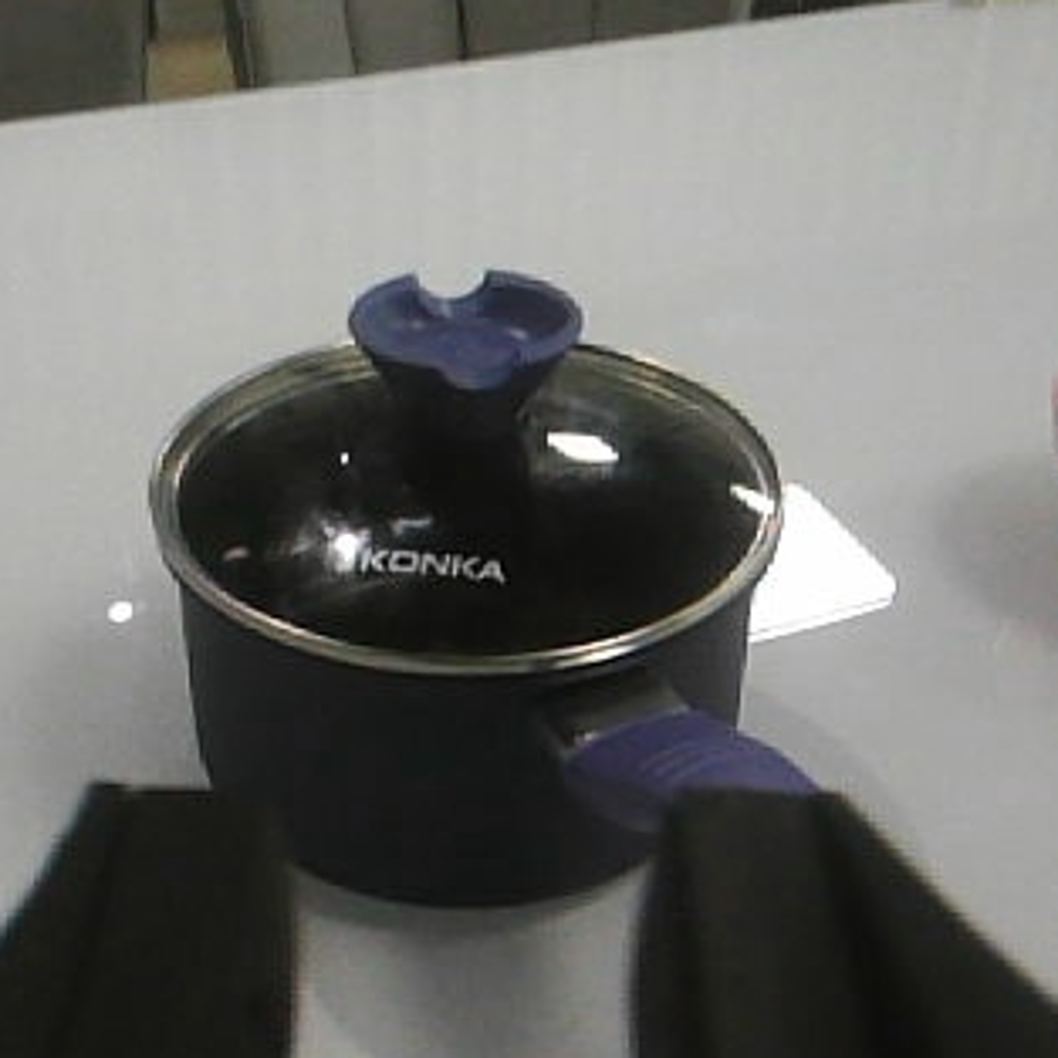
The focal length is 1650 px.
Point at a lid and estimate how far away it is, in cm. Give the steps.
Pixel: (468, 488)
Opposite edges: (157, 473), (775, 473)
Size in pixels = 775 - 157 = 618 px
Actual size ~ 17.0 cm
Distance from the camera = focal length * actual size / size in pixels = 1650 * 17.0 / 618 = 45.4 cm
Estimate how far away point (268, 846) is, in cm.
10.8
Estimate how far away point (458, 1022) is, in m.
0.405
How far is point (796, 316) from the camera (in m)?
0.735
